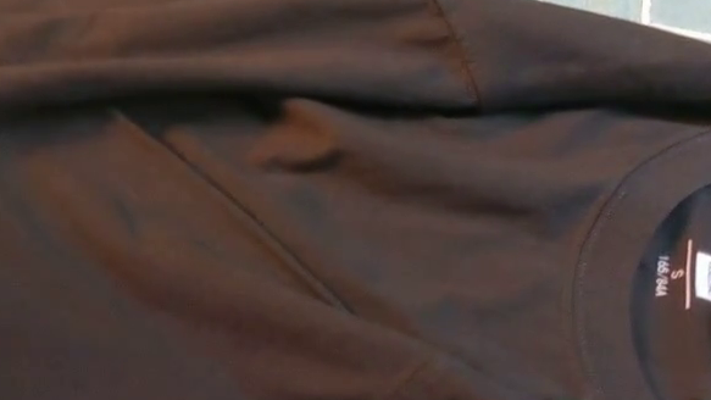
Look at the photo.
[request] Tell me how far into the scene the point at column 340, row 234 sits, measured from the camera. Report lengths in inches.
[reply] approximately 18.3 in
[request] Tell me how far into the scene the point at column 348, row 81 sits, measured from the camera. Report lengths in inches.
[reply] approximately 19.5 in
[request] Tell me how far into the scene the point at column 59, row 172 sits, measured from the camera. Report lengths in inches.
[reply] approximately 18.4 in
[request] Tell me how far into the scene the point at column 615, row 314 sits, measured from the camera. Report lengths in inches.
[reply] approximately 17.8 in
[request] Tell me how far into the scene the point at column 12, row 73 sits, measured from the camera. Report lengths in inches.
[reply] approximately 19.0 in
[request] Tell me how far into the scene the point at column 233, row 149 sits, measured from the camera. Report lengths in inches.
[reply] approximately 19.0 in
